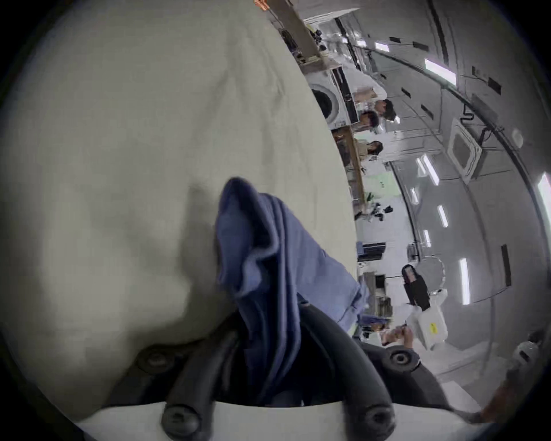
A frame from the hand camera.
Question: Quick one: depth of point (355, 154)? Measure in feet.
Answer: 5

Question: Okay, how far behind point (337, 89) does point (391, 172) sit? Measure in feet.
Answer: 12

Question: Depth estimate for point (357, 176), please. Measure in feet.
Answer: 6

Question: Can you tell if point (375, 163) is closer to the camera than point (384, 112)? (yes/no)
Answer: No

